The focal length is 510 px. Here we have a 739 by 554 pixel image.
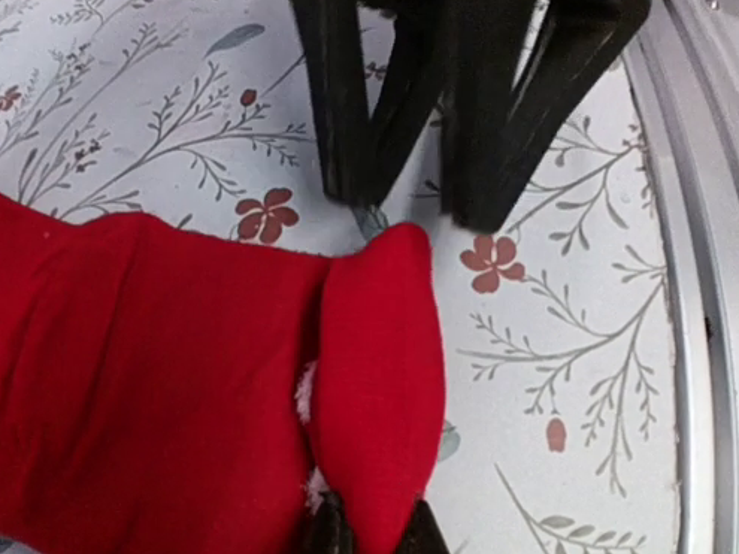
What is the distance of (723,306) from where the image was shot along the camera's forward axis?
134 mm

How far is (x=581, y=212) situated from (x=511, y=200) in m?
0.055

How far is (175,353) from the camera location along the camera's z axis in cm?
10.4

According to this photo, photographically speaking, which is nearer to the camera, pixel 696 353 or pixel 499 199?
pixel 499 199

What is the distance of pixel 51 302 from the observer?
0.338 ft

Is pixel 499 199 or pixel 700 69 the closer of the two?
pixel 499 199

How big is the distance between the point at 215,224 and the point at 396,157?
5.2 cm

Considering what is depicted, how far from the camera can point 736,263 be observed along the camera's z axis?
14.3 centimetres

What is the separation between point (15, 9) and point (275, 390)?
0.228 metres

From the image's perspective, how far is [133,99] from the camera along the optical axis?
155 mm

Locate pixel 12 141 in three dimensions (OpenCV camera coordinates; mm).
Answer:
(-125, -47, 143)

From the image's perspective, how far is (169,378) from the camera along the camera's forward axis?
102 millimetres

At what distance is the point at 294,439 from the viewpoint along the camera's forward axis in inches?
3.88

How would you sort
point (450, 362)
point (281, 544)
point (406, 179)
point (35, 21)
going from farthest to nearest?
point (35, 21) → point (406, 179) → point (450, 362) → point (281, 544)

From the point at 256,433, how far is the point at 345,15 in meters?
0.093

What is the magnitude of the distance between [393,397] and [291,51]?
133mm

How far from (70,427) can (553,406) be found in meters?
0.112

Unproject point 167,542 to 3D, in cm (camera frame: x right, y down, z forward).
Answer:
(-4.0, 5.3, 8.7)

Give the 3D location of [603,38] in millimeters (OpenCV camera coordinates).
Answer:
(55, -56, 101)

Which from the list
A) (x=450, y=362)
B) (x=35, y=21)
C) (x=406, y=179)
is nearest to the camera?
(x=450, y=362)

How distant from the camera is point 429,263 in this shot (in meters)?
0.113

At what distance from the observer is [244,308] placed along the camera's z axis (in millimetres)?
111

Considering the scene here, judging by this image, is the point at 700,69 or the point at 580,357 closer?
the point at 580,357
